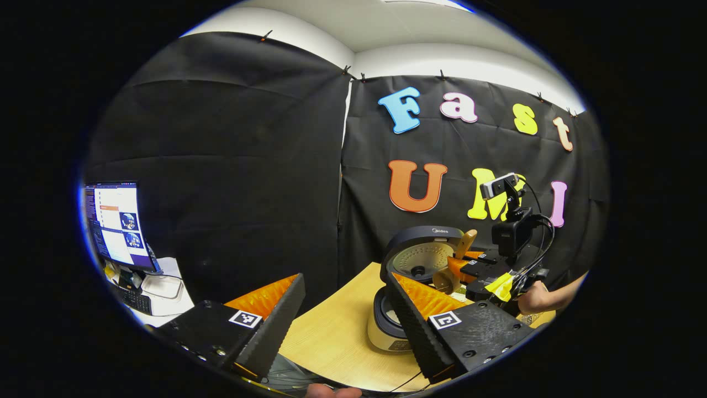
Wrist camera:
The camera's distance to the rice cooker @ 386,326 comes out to 28.0 centimetres.
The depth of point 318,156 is 83.8 centimetres.
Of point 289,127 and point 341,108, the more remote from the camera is point 341,108.
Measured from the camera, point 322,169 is 86.8 centimetres away.
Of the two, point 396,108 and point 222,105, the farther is point 396,108.
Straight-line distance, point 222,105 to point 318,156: 54.7 centimetres.
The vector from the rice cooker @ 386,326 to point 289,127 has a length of 86.1 centimetres.
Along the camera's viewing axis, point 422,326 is 6.4 centimetres out.
